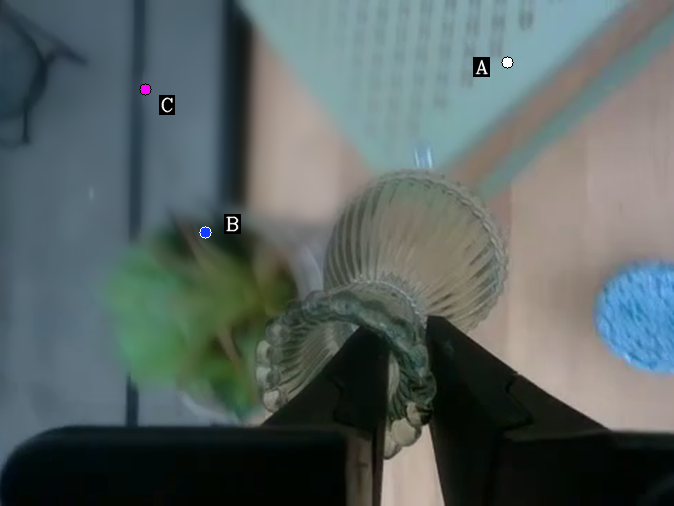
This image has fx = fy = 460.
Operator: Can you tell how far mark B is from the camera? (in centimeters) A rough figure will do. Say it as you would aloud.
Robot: Twenty-five centimetres.
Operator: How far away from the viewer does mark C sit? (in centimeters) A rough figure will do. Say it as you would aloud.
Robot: One hundred seventy-nine centimetres.
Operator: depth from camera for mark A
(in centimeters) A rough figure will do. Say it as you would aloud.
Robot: Nineteen centimetres.
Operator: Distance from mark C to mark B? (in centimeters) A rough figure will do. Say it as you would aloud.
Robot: One hundred seventy-nine centimetres.
